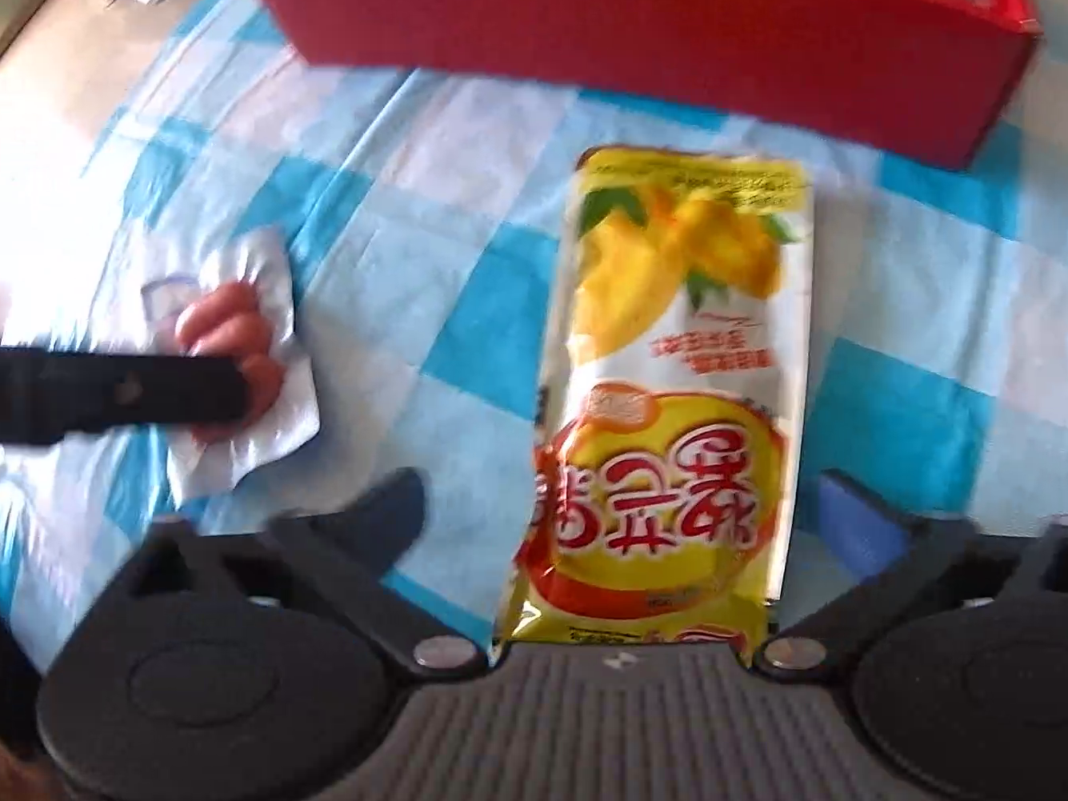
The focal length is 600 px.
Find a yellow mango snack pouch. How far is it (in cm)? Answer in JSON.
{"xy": [678, 321], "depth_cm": 14.8}
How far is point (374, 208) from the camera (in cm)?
19.6
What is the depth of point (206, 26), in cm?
26.1
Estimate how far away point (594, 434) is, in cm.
13.3
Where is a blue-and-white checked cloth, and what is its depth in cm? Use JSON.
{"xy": [1034, 328], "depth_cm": 15.7}
